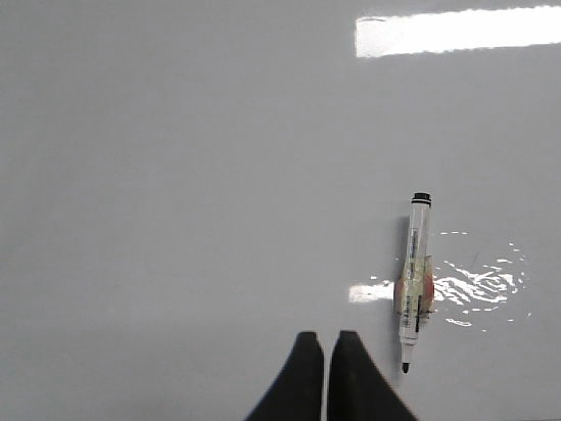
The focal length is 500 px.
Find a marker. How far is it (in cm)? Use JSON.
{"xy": [414, 293], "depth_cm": 38.5}
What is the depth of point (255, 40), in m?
0.44
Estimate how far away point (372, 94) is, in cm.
43.6
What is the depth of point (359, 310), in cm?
40.3
